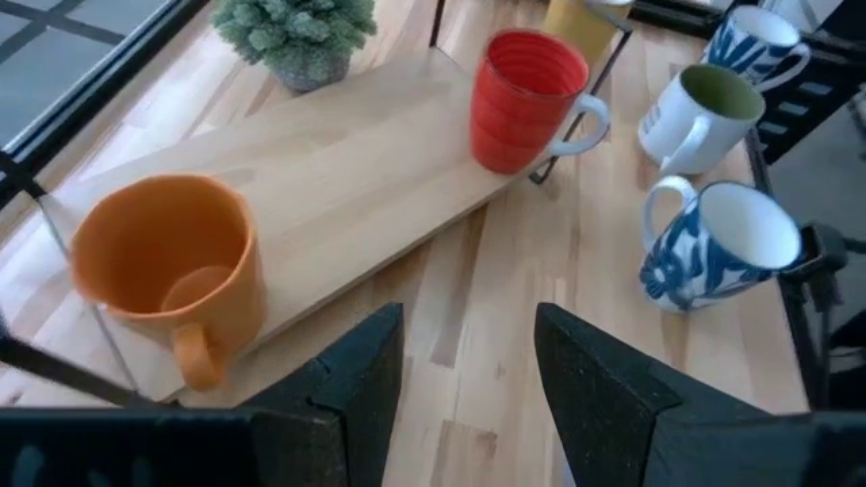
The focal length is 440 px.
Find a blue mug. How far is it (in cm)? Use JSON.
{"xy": [755, 39], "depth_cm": 50.6}
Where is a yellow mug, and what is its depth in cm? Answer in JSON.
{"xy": [573, 25], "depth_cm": 50.8}
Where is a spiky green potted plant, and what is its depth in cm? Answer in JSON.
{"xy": [299, 34], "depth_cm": 40.3}
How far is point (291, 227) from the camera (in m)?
0.35
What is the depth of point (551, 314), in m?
0.10
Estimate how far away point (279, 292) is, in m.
0.32
